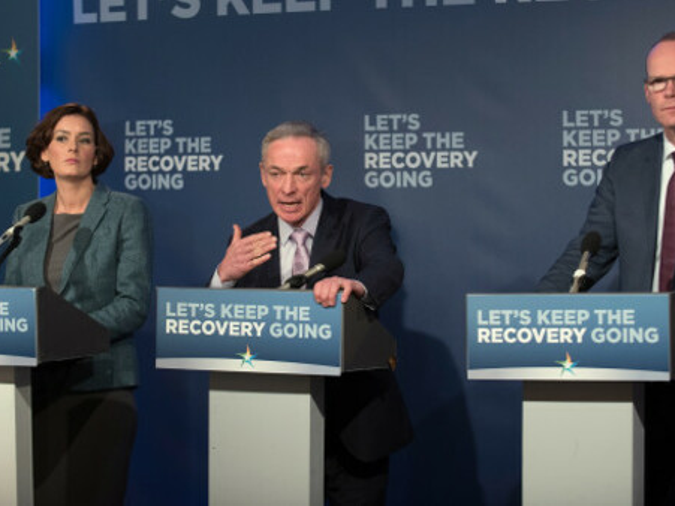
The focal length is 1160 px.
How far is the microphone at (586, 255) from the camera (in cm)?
305.5
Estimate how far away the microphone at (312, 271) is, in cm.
305.1
